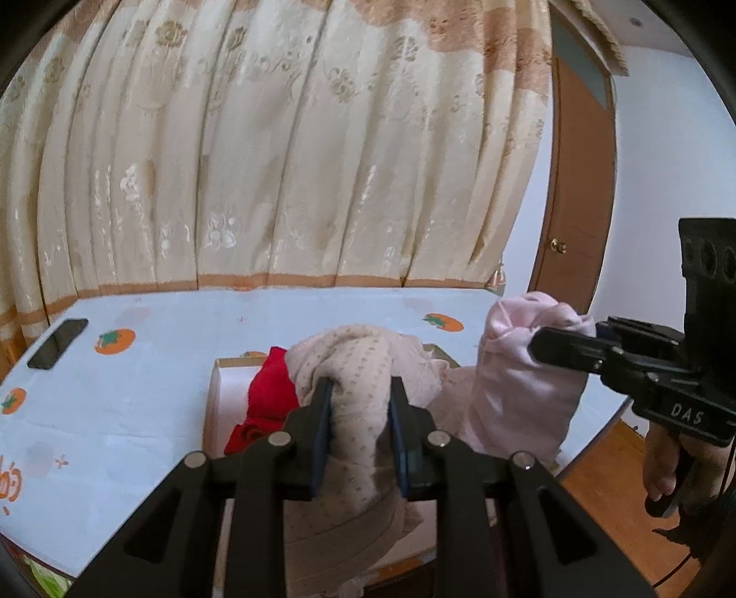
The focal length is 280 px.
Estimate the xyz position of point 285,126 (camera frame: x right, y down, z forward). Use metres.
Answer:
(-0.148, -0.376, 0.455)

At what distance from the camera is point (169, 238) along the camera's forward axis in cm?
45.9

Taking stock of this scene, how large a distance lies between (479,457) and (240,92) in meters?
0.609

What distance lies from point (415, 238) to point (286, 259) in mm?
324

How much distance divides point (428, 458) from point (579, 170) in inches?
57.87

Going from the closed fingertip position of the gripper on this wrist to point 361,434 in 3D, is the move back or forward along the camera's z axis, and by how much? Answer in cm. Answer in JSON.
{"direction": "back", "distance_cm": 4.1}

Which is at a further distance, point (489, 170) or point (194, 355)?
point (489, 170)

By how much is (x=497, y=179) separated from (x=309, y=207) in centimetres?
53.3

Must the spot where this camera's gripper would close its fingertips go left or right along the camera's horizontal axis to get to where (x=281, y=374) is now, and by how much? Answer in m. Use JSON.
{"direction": "left", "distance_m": 0.076}

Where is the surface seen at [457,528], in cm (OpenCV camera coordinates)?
(2.1, 4.6, 4.5)

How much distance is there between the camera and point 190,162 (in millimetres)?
407

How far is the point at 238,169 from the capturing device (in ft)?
1.497

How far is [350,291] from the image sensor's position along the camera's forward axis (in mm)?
654

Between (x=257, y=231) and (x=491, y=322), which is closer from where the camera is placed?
(x=491, y=322)

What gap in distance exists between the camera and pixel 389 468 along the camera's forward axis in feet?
0.305

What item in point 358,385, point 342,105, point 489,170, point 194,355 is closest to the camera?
point 358,385

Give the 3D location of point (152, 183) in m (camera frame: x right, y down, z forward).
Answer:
(-0.408, -0.258, 0.395)

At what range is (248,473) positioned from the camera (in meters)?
0.061

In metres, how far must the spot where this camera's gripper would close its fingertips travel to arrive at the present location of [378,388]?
0.031

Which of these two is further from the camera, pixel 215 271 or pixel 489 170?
pixel 489 170

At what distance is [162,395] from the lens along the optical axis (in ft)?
0.845

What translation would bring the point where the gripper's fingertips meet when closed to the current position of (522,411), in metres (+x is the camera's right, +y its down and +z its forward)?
(0.097, 0.023, 0.010)

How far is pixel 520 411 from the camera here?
0.465 ft

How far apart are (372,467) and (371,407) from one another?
0.022 m

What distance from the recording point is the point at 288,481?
6.5 centimetres

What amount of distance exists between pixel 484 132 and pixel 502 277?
490mm

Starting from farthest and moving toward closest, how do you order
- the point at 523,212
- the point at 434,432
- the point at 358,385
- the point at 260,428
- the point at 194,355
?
the point at 523,212, the point at 194,355, the point at 260,428, the point at 358,385, the point at 434,432
